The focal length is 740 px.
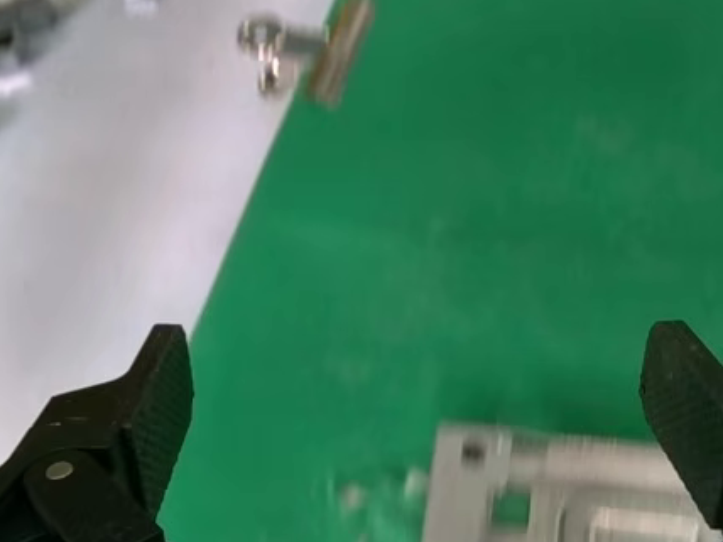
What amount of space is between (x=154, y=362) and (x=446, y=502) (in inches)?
5.10

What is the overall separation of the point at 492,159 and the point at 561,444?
129 mm

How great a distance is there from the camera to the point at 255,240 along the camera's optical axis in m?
0.312

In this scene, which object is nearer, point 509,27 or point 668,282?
point 668,282

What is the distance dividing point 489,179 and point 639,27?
108 mm

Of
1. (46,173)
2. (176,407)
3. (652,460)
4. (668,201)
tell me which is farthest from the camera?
(46,173)

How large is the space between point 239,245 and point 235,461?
94mm

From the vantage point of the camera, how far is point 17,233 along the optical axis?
0.484 meters

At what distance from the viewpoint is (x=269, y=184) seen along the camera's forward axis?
12.88 inches

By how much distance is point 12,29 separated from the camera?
55.9cm

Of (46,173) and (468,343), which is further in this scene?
(46,173)

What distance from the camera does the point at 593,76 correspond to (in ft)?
1.072

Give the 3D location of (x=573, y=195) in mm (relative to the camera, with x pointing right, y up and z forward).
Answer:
(84, 30, 294)

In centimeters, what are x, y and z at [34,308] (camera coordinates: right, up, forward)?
(-20.3, -2.3, 45.6)

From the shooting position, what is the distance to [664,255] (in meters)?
0.272

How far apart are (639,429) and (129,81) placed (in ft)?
1.414

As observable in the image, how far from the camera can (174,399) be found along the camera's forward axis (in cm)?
14.3

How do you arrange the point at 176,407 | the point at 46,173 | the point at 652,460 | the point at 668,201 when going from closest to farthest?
the point at 176,407 < the point at 652,460 < the point at 668,201 < the point at 46,173

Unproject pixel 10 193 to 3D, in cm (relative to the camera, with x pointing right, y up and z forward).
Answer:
(-23.9, 5.3, 50.2)

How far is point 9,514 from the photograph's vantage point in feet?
0.343

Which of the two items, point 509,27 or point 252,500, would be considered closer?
point 252,500

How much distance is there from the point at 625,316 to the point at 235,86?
337mm

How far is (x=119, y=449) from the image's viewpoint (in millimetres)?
119
